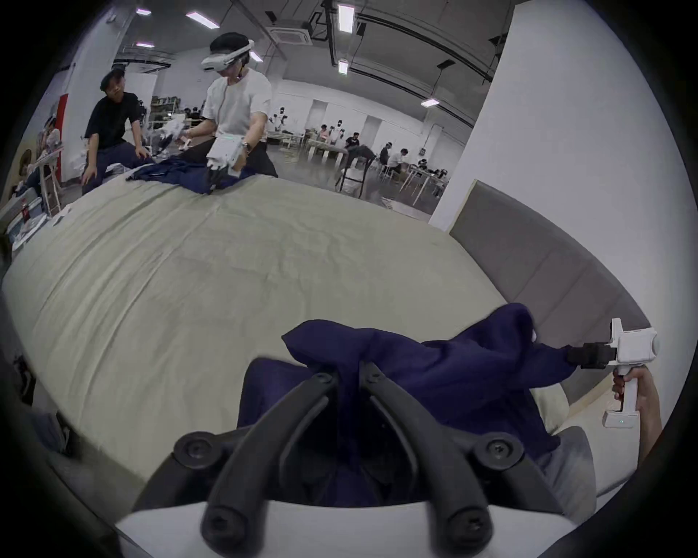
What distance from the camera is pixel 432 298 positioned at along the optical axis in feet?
1.686

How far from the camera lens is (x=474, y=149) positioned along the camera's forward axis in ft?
3.716

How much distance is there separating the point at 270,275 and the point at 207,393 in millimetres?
247

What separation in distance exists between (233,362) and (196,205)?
20.68 inches

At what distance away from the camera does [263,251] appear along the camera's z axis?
1.414 feet

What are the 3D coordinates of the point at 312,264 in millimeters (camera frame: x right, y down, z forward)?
(-81, -34, 456)

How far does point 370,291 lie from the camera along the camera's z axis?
0.453 meters

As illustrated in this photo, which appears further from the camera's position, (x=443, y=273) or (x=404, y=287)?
(x=443, y=273)

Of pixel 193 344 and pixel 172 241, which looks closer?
pixel 193 344

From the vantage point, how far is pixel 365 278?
48.2 cm

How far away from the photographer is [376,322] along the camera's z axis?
38.3 cm

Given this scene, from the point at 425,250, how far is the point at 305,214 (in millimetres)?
470

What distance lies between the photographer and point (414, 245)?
764 millimetres

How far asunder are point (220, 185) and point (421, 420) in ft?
2.783

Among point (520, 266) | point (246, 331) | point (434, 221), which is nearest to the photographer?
point (246, 331)

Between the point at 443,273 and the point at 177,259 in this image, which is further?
the point at 443,273

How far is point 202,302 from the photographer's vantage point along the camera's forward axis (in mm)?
280

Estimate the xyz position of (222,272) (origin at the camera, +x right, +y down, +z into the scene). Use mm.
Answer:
(-239, -14, 344)

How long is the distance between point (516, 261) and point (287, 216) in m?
0.894

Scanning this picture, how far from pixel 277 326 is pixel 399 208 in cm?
337.0

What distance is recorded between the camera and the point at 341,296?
1.334 ft

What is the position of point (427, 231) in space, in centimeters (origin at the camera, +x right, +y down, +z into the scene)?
(40.7, -25.1, 100.9)

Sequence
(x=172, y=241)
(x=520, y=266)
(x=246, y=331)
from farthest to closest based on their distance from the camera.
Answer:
1. (x=520, y=266)
2. (x=172, y=241)
3. (x=246, y=331)
